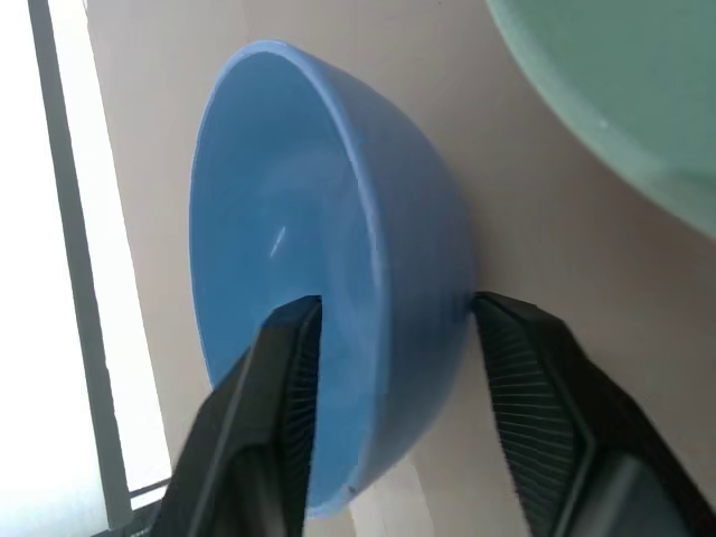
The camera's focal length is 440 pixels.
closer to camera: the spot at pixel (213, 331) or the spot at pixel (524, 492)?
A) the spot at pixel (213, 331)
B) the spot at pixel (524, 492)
B

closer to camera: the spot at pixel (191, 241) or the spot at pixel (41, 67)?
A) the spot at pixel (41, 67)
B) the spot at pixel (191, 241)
B

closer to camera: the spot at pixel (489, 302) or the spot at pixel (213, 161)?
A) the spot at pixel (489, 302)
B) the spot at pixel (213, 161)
A

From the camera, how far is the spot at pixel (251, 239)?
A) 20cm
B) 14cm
A

